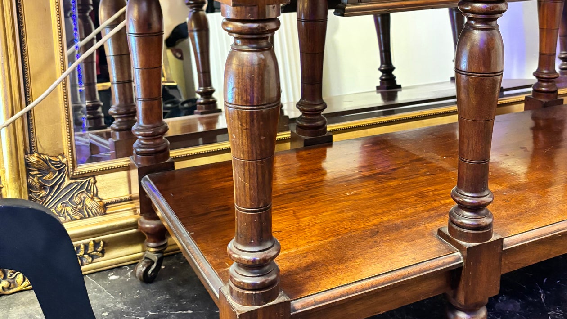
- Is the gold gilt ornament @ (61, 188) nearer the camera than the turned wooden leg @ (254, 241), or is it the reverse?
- the turned wooden leg
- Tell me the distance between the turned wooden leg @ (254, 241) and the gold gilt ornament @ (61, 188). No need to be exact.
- 0.52 m
